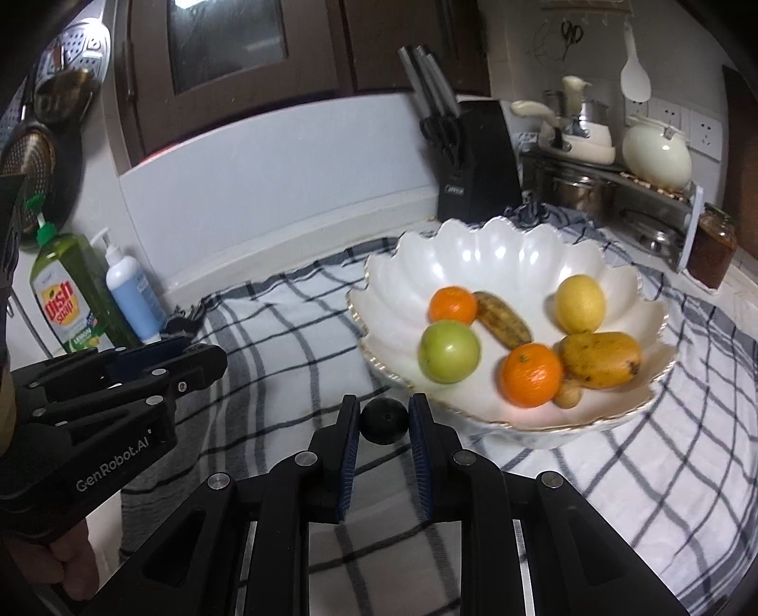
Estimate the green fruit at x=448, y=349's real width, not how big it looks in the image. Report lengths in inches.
~1.9in
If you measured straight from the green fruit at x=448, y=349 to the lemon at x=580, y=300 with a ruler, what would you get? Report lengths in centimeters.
~13.7cm
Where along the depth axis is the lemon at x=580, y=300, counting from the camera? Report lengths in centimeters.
~21.8cm
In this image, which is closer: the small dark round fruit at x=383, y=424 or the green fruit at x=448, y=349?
the small dark round fruit
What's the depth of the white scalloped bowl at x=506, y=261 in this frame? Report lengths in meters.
~0.320m
